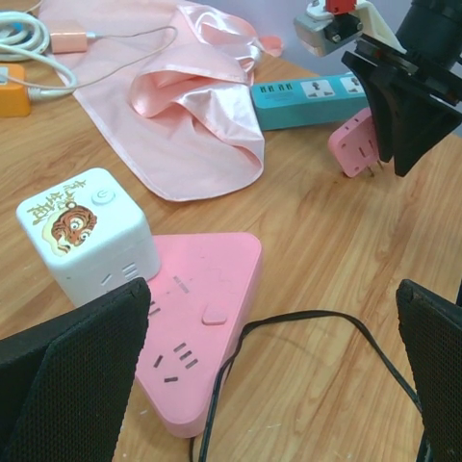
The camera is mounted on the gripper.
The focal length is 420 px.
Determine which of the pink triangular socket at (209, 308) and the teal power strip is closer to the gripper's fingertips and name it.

pink triangular socket

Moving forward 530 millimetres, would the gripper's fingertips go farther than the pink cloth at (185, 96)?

Yes.

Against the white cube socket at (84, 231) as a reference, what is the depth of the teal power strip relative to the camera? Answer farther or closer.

farther

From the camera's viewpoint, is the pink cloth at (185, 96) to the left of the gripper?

Yes.

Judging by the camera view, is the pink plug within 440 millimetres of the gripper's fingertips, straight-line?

Yes.

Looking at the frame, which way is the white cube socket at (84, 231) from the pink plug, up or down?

down

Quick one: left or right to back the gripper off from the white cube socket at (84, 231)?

right

